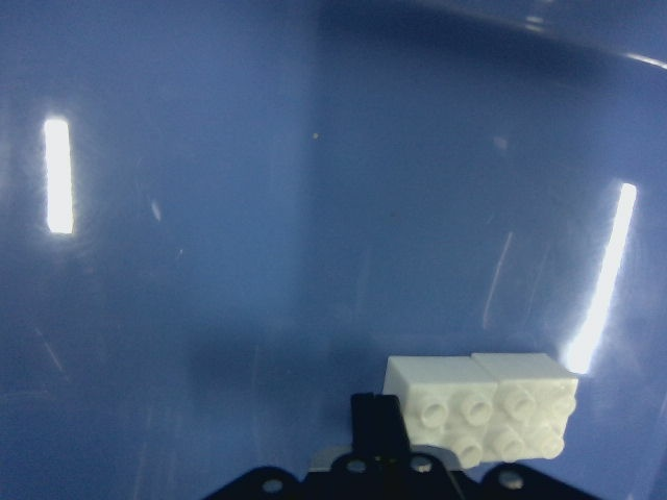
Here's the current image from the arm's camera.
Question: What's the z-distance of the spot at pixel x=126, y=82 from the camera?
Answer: Close to 0.124 m.

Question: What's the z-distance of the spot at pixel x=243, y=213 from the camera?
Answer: Close to 0.141 m.

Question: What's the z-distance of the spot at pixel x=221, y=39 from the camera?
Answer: Close to 0.127 m.

